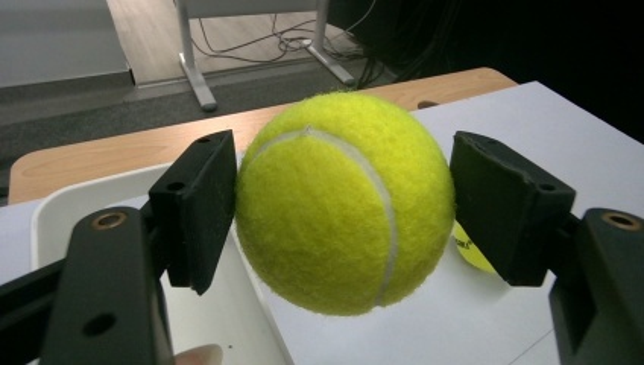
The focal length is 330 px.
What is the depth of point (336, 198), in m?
0.083
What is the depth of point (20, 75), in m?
1.411
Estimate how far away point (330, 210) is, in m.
0.084
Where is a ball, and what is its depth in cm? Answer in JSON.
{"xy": [334, 198], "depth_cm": 8.3}
